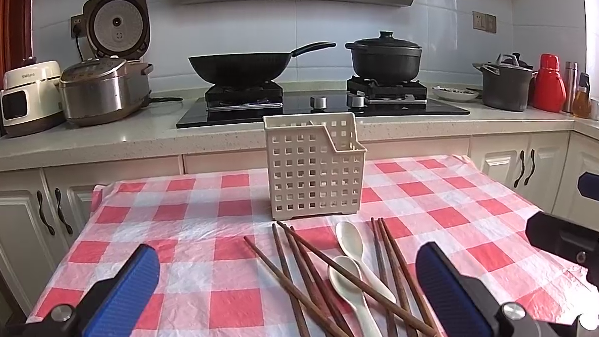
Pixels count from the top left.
If I drag the rice cooker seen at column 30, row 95 straight away from the wok, which way does it move in the image, right or left?
left

With the camera turned upside down around its lens axis, which side of the wok would the rice cooker be on, right or left?
right

Would the red flask appear on the right or left if this photo were shown mirrored?
left

